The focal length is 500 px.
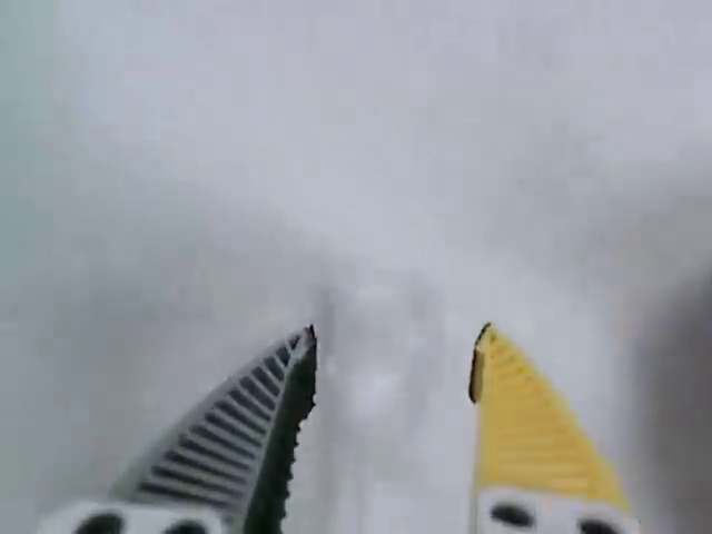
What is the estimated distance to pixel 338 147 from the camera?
106mm

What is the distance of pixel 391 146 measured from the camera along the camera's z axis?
106 millimetres

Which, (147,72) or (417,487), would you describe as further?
(417,487)

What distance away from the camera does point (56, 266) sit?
113 mm

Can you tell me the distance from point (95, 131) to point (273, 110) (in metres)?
0.037

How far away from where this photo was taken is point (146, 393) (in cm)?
12.6

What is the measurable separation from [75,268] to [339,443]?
79mm

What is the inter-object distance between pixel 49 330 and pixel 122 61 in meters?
0.065

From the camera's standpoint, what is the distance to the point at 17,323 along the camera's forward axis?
0.387 feet

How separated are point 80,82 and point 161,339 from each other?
5.9 centimetres

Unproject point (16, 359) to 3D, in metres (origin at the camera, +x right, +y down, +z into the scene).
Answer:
(-0.082, 0.022, 0.121)

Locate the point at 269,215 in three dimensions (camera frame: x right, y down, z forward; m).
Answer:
(-0.019, -0.012, 0.111)

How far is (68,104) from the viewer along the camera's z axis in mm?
101

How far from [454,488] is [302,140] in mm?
106

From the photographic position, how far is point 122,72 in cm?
9.9

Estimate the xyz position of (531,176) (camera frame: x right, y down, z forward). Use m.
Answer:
(0.038, -0.020, 0.110)

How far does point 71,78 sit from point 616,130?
11.2 centimetres

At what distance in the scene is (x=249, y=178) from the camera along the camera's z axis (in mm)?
108

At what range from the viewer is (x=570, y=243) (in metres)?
0.116

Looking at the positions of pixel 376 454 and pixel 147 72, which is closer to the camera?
pixel 147 72
